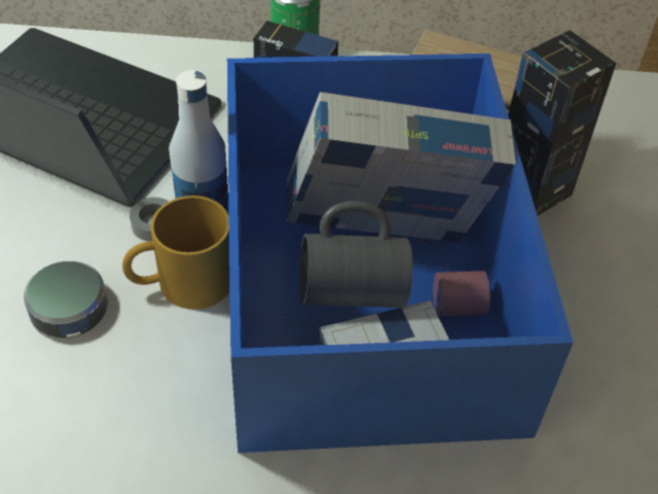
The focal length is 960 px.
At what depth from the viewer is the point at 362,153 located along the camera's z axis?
0.967m

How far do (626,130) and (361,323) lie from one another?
53.2 centimetres

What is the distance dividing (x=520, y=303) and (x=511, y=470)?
167mm

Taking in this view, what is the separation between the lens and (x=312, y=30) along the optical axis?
1.280 m

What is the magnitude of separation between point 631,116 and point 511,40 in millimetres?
363

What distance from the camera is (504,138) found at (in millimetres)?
1000

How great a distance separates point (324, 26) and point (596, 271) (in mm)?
704

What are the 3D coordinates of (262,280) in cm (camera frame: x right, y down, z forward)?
(-7.5, 3.8, 109.0)

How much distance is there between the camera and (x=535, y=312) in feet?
3.054

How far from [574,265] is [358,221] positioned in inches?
10.31

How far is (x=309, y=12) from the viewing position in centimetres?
125.5

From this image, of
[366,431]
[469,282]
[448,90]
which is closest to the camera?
[366,431]

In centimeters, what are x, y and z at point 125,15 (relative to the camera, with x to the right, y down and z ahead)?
(-34.2, -38.8, 162.1)

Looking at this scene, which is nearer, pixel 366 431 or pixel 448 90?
pixel 366 431

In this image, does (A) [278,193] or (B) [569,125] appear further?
(A) [278,193]

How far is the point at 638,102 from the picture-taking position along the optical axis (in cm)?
131.7

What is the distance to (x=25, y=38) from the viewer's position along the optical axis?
1.337 metres

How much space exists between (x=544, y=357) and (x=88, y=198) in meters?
0.592

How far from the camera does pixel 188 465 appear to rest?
94.3cm

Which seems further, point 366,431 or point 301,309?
point 301,309

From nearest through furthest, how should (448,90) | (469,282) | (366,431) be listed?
1. (366,431)
2. (469,282)
3. (448,90)

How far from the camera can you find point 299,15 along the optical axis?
4.108 ft

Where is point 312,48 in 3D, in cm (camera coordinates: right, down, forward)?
(-1.9, -22.7, 110.4)
